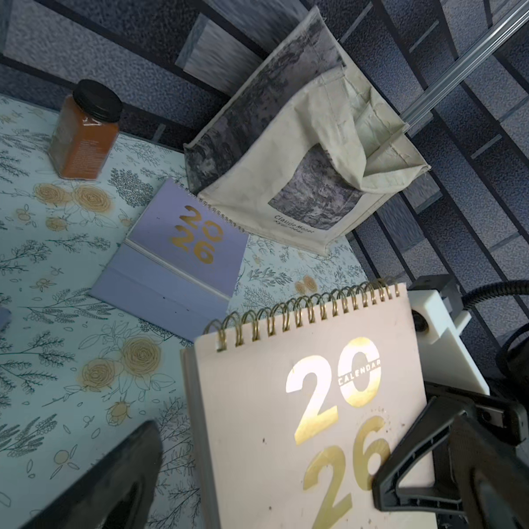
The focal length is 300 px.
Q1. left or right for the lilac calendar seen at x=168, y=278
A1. left

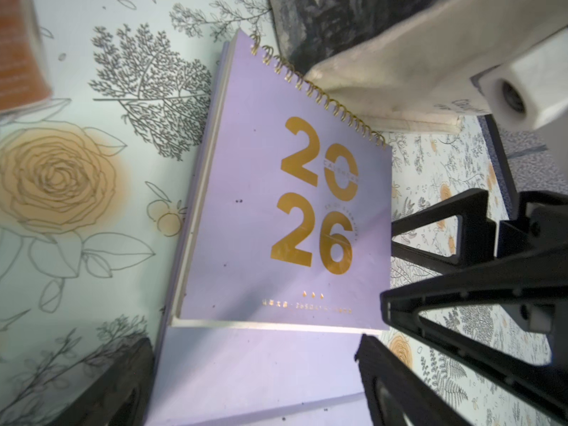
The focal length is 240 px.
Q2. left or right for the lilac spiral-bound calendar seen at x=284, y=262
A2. right

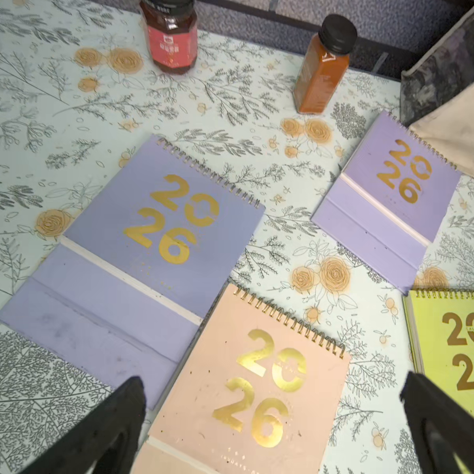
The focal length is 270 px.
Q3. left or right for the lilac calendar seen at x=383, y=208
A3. right

